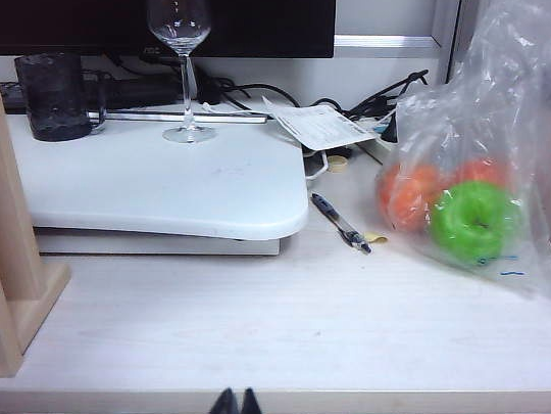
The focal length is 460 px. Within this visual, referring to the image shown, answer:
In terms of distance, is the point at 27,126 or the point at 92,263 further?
the point at 27,126

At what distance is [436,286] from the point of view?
436mm

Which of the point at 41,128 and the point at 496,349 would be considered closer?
the point at 496,349

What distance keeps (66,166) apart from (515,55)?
0.479 m

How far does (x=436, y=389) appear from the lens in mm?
326

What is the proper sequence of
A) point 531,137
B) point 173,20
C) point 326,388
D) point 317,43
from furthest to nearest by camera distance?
point 317,43
point 173,20
point 531,137
point 326,388

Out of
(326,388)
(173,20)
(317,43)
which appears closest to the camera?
(326,388)

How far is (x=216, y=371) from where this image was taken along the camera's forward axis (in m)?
0.340

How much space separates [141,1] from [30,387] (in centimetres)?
55.5

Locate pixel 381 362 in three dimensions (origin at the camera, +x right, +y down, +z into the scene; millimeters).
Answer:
(80, 117, 349)

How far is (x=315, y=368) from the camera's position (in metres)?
0.344

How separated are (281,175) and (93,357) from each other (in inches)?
10.59

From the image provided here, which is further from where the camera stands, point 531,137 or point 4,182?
point 531,137

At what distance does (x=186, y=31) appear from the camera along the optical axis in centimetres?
58.2

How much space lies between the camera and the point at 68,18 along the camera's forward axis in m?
0.701

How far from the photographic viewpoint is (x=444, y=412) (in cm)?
33.1

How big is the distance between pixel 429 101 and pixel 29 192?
412 mm

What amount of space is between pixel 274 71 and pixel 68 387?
2.090 feet

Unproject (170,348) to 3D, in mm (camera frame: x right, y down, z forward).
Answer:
(-81, 110, 362)

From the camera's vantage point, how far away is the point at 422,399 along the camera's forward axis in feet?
1.074

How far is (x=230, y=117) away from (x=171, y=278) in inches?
13.29

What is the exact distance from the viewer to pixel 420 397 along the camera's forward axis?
1.072 feet

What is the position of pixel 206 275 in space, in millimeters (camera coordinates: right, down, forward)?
(-66, 66, 447)
